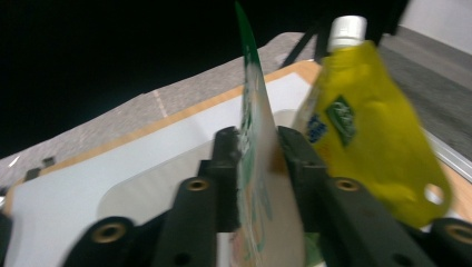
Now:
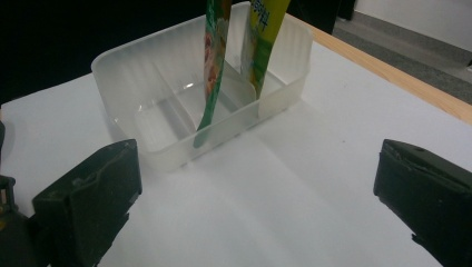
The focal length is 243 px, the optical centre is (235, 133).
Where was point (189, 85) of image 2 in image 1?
hidden
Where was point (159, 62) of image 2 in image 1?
[179, 180]
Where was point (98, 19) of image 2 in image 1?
[126, 38]
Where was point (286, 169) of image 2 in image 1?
out of view
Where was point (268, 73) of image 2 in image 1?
hidden
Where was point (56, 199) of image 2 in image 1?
on the gripper
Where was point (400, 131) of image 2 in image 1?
out of view
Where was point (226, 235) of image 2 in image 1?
out of view
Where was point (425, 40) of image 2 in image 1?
out of view
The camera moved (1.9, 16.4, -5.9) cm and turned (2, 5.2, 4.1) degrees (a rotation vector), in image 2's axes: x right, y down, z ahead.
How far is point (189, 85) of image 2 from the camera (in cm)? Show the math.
Same point in image 1: hidden, so can't triangulate
Depth by eye ≈ 37.0 cm
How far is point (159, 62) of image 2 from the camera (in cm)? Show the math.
Same point in image 1: (179, 180)
Lens distortion: small
With the camera's turn undone = (179, 180) rotated by (-2, -5.2, -4.1) degrees = (159, 195)
Parallax in y = 195 - 62 = 133 px
Pixels from centre = 195 - 133 = 62 px
Depth = (focal length × move down - pixels from centre × move ahead) / parallax = (243 × 16.4 - 62 × (-5.9)) / 133 = (3985.2 - (-365.8)) / 133 = 4351 / 133 = 32.7 cm
